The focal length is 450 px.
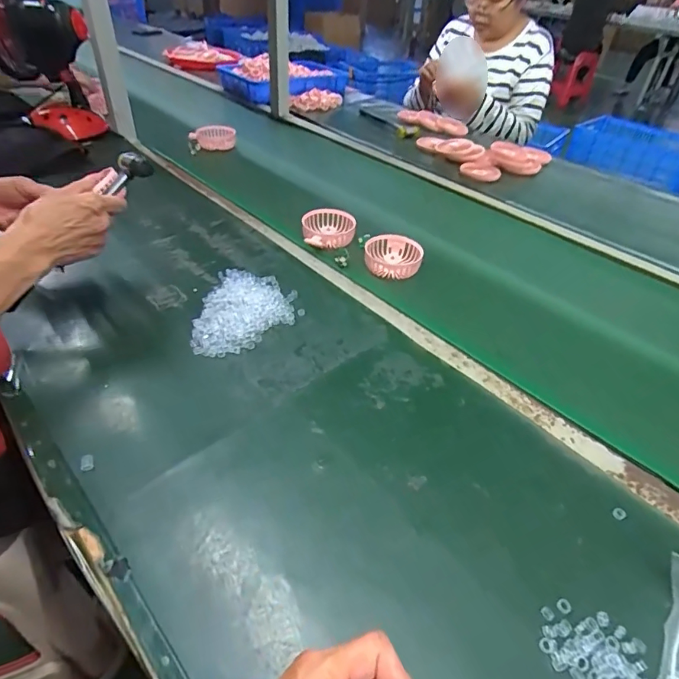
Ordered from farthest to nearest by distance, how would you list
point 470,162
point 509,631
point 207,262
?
point 470,162, point 207,262, point 509,631

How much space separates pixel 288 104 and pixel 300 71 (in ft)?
0.892

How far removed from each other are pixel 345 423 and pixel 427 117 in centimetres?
118.7

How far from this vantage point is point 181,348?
0.548 m

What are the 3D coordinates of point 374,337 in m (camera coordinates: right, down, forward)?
(0.044, -0.003, 0.575)

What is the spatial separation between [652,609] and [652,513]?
0.097 m

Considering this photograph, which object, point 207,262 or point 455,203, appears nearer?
point 207,262

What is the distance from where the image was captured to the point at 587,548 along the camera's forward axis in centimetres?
38.9

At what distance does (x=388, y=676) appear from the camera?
25.2 centimetres

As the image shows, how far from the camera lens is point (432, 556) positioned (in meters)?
0.382

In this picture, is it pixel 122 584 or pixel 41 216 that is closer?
pixel 122 584

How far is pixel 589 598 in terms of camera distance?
1.178 feet

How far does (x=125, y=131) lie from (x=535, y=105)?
1.263 meters

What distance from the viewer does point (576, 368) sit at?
2.005ft

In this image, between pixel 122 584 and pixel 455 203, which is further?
pixel 455 203

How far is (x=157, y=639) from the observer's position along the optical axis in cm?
32.3

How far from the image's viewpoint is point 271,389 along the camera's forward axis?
1.668 feet

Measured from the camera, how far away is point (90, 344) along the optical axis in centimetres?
58.4

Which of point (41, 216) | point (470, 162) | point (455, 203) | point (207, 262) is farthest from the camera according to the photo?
point (470, 162)

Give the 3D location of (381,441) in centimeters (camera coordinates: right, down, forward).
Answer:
(4.3, 10.3, 46.1)

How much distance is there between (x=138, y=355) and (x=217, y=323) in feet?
0.329

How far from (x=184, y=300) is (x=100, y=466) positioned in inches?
10.04

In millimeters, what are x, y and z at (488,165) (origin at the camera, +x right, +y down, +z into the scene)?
(360, -421, 1100)
